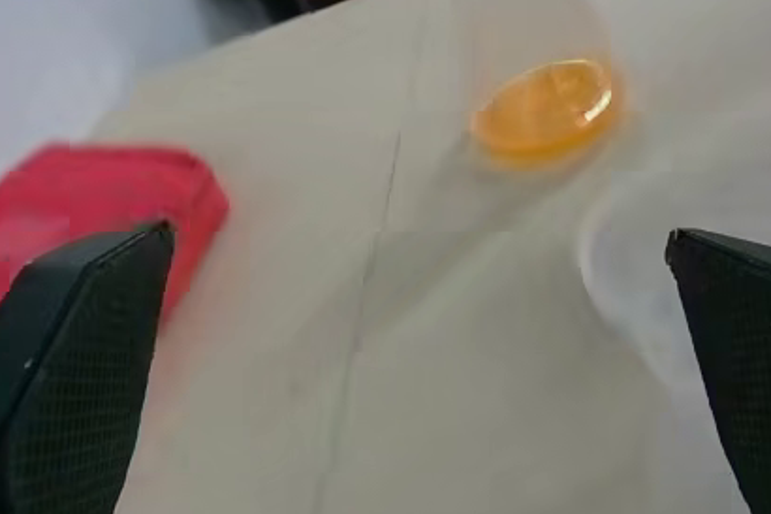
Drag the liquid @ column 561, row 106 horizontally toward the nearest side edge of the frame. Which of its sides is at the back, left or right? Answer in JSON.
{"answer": "left"}
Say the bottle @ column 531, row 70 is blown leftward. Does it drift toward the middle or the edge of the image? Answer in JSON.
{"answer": "the middle"}
